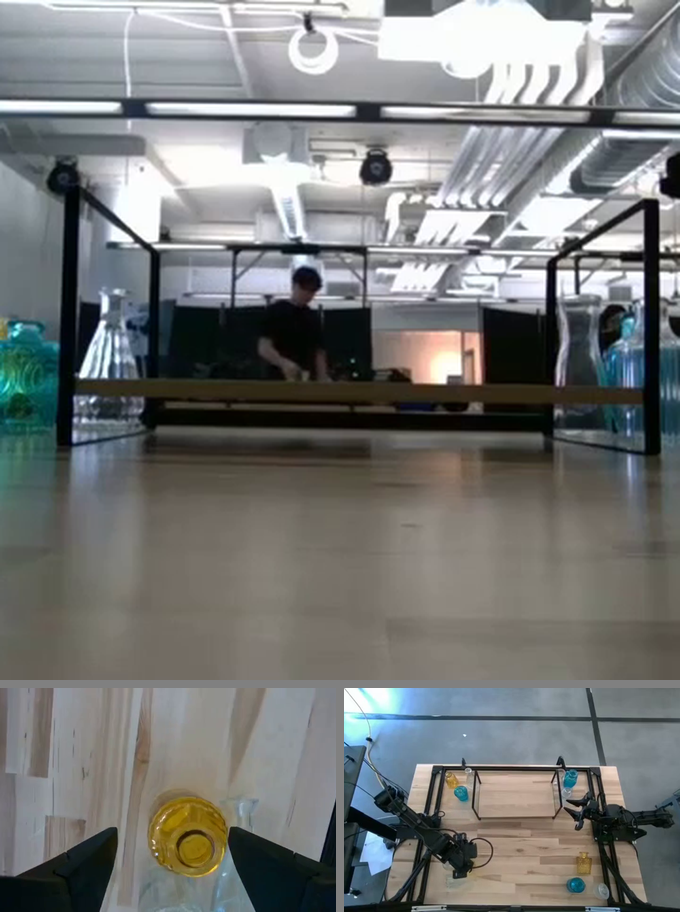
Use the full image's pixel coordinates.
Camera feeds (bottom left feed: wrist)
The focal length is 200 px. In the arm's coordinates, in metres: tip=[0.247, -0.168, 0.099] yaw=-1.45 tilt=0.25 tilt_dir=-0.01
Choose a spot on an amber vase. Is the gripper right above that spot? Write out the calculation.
Amber vase: pixel (188, 837)
Going straight down, the gripper lands at: (171, 825)
Offset right in the picture: about 0.011 m
Offset up in the picture: about -0.007 m
Picture right, in the arm's axes = (cos(yaw), sin(yaw)) = (cos(-1.45), sin(-1.45)) = (0.121, -0.993)
Picture up, in the arm's axes = (-sin(yaw), cos(yaw)) = (0.993, 0.121)
Move = offset right * picture right + offset up * picture up = 0.011 * (0.121, -0.993) + (-0.007) * (0.993, 0.121) = (-0.006, -0.012) m
Goal = tip + move = (0.247, -0.168) + (-0.006, -0.012) = (0.241, -0.180) m
Distance to move = sqrt((-0.006)^2 + (-0.012)^2) = 0.013 m
Lined up (within 0.02 m)? 0.013 < 0.02, so yes
